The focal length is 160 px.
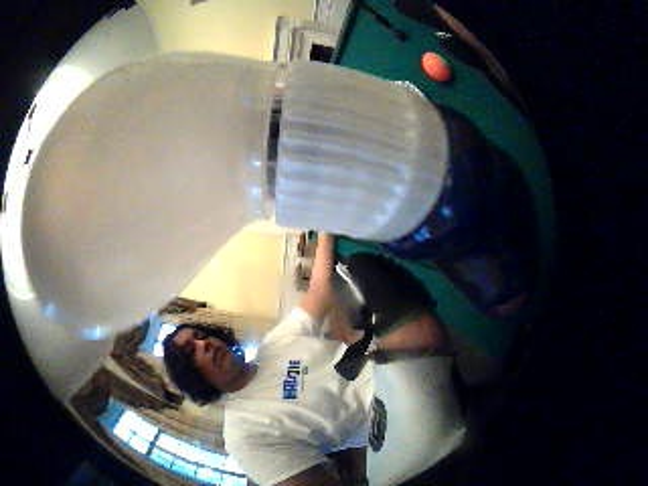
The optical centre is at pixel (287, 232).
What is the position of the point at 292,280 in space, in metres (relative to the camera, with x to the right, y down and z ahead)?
(0.088, 0.821, 2.607)

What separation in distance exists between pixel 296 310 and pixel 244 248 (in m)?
2.345

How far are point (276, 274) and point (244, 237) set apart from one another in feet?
2.917

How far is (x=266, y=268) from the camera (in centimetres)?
265.9

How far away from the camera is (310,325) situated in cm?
50.7

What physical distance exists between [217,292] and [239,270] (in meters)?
0.555

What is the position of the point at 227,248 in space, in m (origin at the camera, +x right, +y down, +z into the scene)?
(-1.082, 0.284, 2.731)

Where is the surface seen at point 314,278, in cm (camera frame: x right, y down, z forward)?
(10.0, 16.8, 55.3)

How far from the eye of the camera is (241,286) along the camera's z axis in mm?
2518

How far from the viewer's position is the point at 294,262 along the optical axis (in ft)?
8.886

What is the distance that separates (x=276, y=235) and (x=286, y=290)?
99.5cm

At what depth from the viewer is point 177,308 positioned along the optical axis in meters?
2.073

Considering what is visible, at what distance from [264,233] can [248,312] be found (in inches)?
55.92

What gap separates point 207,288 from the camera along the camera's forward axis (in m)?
2.447

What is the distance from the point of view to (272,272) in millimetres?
2639

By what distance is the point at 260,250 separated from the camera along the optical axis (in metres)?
2.764

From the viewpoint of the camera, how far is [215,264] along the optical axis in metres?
2.609
